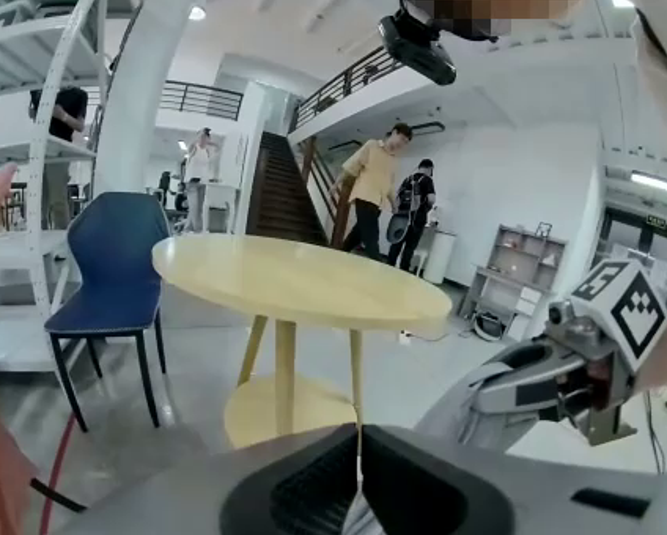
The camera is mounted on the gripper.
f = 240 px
What's the distance between point (414, 295) and point (200, 123)? Report lengths in mm.
7385

Which of point (200, 123) and point (414, 295) is at the greater distance from the camera?
point (200, 123)

which of point (151, 346) and point (512, 291) does the camera see from farther away
point (512, 291)

Hey, which is nearer the camera, point (158, 258) or point (494, 391)?
point (494, 391)

